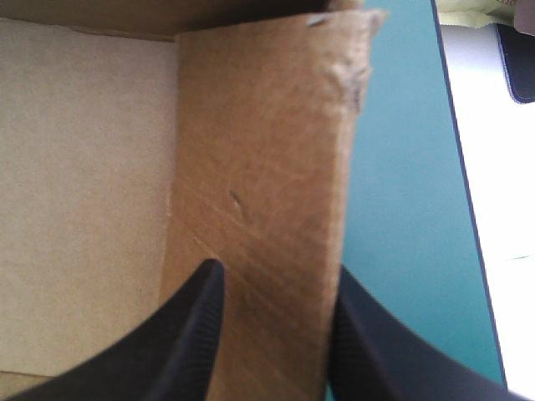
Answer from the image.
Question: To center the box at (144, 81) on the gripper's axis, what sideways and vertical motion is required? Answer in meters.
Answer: 0.067 m to the left, 0.045 m up

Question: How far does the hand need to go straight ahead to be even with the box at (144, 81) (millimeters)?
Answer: 123 mm

